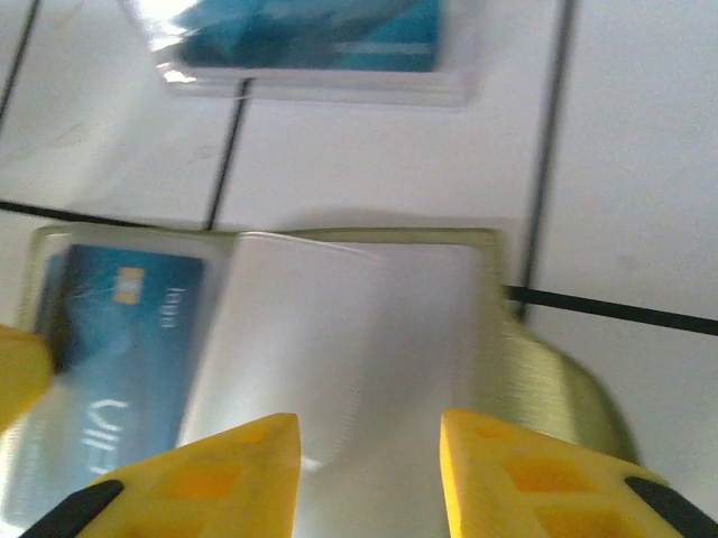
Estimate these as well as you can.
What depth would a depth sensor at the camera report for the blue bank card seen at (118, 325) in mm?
131 millimeters

